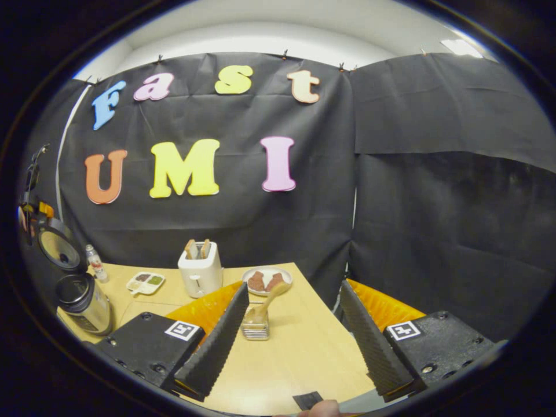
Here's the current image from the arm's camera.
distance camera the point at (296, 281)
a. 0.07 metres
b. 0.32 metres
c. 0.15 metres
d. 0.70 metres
d

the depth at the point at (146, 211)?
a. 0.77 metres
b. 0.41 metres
a

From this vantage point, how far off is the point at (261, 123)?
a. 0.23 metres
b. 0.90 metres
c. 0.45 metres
b

